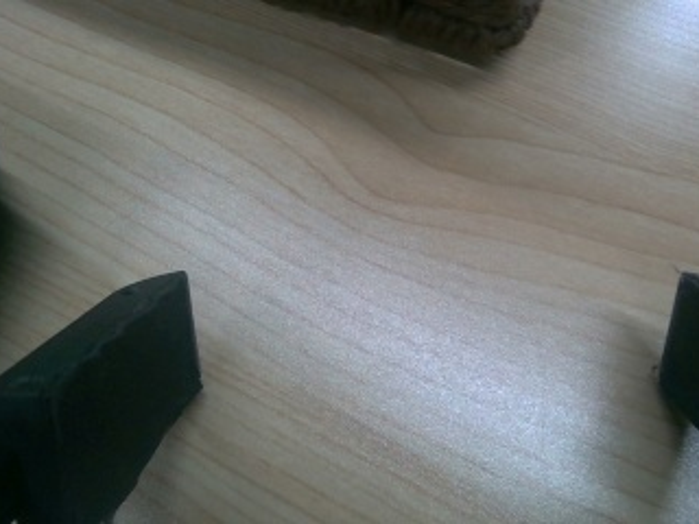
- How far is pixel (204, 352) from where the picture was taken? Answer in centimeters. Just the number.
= 10.6
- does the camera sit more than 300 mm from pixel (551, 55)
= nope
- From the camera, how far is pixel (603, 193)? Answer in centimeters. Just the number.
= 11.5
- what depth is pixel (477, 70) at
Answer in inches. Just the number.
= 5.3
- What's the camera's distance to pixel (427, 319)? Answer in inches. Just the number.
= 4.1
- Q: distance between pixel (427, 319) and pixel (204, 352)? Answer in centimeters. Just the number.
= 4.9
